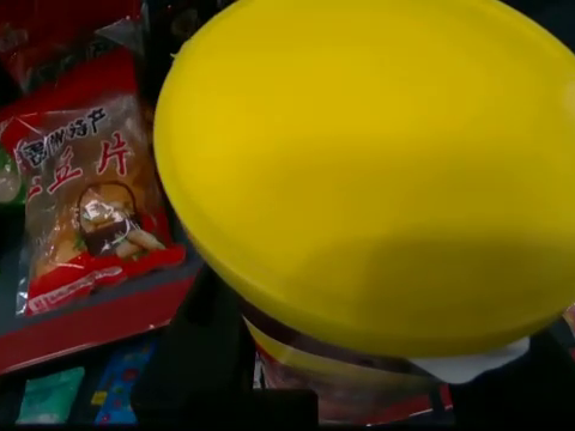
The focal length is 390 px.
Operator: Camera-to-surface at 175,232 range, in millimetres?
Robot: 425 millimetres
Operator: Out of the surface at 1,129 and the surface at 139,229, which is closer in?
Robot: the surface at 139,229
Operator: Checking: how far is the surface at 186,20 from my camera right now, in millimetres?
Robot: 495 millimetres
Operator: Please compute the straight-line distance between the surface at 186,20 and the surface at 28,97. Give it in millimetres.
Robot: 212 millimetres
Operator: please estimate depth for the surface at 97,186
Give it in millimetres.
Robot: 416 millimetres
